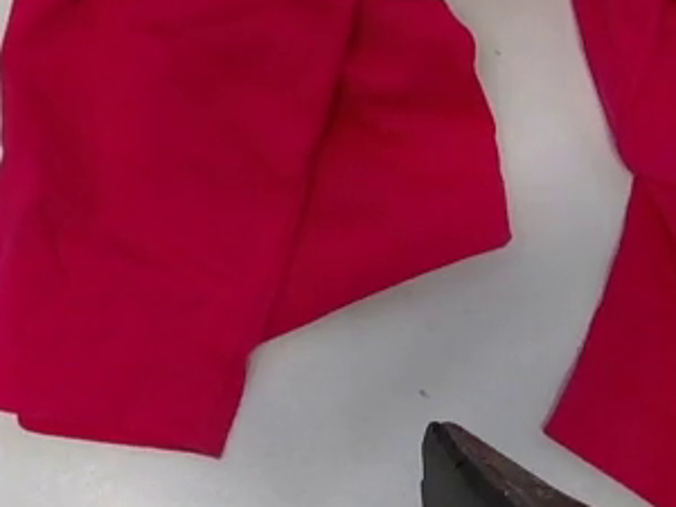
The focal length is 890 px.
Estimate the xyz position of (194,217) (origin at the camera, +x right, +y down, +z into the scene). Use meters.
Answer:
(-0.048, -0.012, 0.294)

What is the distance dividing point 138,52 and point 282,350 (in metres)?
0.114

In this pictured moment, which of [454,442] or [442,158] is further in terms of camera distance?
[442,158]

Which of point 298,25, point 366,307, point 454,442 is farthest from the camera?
point 366,307

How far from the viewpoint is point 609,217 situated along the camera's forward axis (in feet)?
1.058

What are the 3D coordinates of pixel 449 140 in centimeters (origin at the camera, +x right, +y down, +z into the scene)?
(3.7, -3.7, 30.8)

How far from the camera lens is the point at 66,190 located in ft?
0.930

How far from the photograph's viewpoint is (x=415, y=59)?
0.986 ft

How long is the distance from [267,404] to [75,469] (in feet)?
0.241

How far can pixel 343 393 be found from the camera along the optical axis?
0.314 meters

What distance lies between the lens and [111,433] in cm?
29.3

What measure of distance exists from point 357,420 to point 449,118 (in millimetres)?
109

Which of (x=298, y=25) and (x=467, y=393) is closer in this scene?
(x=298, y=25)

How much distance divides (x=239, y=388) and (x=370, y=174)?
8.6cm

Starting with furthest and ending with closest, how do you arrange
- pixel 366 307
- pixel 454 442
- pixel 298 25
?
1. pixel 366 307
2. pixel 298 25
3. pixel 454 442

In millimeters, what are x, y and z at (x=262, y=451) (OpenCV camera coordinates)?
(-27, 71, 312)

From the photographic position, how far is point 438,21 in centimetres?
29.2

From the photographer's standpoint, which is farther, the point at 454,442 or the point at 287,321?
the point at 287,321

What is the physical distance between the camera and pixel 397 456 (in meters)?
0.316

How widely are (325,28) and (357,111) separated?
0.099ft

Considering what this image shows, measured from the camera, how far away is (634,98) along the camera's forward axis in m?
0.315

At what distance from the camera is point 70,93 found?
11.54 inches
